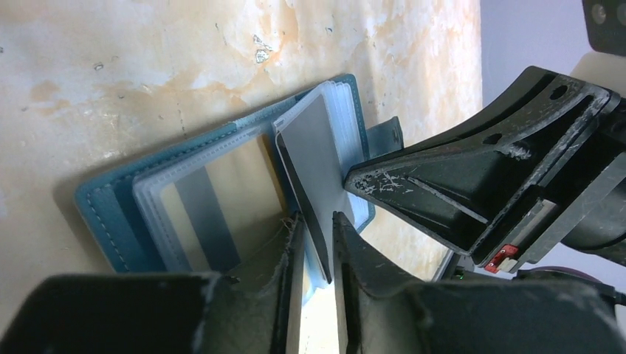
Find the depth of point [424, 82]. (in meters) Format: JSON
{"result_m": 0.306}
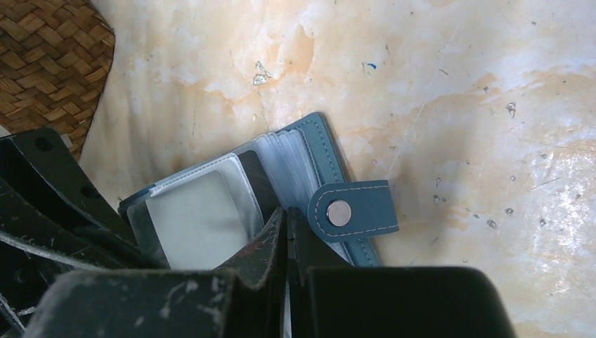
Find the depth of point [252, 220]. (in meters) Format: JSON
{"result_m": 0.147}
